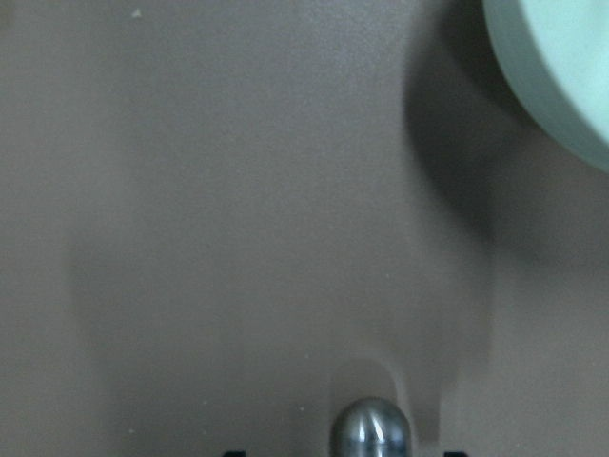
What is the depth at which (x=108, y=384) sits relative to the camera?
0.157m

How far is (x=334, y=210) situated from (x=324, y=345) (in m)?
0.048

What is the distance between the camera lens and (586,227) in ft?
0.519

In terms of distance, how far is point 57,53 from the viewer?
0.489ft

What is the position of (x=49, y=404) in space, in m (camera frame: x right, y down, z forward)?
(-0.092, 0.063, 0.156)

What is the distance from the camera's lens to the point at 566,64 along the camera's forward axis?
0.098 m

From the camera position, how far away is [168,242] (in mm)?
154

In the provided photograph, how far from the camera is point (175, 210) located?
0.503 ft

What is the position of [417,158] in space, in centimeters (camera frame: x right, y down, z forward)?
(3.9, -2.4, 15.5)

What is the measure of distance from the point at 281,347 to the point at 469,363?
0.069 m

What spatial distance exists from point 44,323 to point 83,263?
0.026 meters

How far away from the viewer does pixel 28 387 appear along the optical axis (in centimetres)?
15.6

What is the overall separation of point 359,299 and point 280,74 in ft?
0.273

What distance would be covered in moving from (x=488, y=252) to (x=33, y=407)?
6.76 inches

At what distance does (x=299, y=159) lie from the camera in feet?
0.504

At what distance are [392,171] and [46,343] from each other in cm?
13.6

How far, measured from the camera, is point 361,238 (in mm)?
156

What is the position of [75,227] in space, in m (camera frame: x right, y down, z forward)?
(-0.080, 0.000, 0.153)
